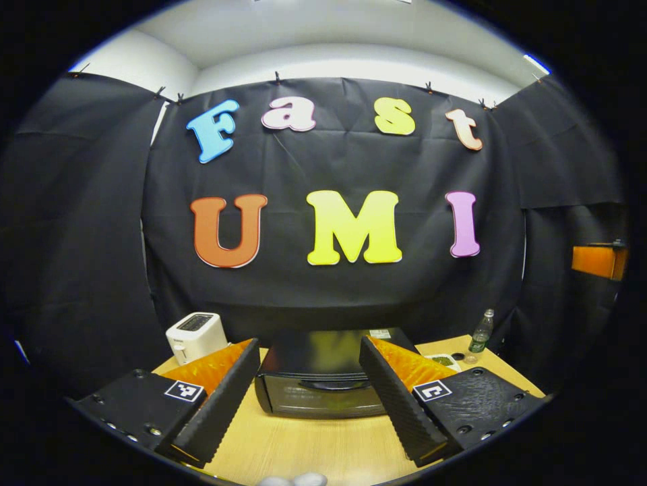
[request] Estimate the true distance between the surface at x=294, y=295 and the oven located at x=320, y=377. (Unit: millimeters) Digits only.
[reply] 404
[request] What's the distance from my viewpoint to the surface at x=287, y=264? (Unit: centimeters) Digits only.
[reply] 68.2
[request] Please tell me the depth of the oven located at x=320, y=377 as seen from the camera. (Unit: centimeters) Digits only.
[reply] 28.4
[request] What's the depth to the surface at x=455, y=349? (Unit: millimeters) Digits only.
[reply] 537
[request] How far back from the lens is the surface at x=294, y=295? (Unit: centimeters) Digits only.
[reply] 67.4
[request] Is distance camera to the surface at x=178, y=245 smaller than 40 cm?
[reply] no
